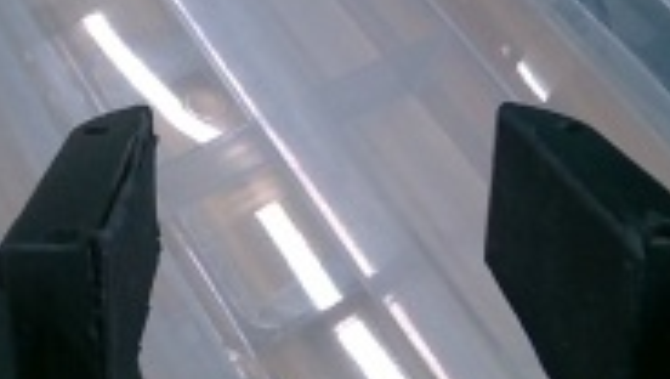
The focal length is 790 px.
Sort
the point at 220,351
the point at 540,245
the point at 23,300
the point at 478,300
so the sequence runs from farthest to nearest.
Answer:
the point at 478,300 > the point at 220,351 > the point at 540,245 > the point at 23,300

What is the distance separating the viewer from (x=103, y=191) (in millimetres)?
78

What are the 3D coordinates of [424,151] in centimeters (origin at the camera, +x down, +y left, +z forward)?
(-1.7, -3.7, 33.8)

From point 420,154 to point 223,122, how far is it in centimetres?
8.3

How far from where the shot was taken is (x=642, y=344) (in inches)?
2.97

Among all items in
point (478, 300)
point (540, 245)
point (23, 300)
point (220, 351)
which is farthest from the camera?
point (478, 300)

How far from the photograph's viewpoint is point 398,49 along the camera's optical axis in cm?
35.9

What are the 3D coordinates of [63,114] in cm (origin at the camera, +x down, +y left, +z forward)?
(-3.0, 10.8, 30.6)

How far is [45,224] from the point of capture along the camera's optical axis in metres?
0.072

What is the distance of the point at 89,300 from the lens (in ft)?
0.229

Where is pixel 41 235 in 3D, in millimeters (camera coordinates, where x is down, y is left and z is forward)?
(4, 26, 70)

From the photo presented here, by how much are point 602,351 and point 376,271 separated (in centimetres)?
23.0

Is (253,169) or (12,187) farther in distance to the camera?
(253,169)

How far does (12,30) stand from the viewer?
1.041ft

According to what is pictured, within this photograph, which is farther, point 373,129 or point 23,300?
point 373,129

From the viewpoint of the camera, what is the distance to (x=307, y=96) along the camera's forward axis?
336 mm

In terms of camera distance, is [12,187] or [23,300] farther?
[12,187]

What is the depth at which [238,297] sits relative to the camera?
293 millimetres

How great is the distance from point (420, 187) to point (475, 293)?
4.7 cm

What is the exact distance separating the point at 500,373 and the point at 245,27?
6.85 inches

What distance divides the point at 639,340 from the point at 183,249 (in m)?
0.236

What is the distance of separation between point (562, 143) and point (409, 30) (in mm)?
284

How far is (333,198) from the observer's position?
0.318 m
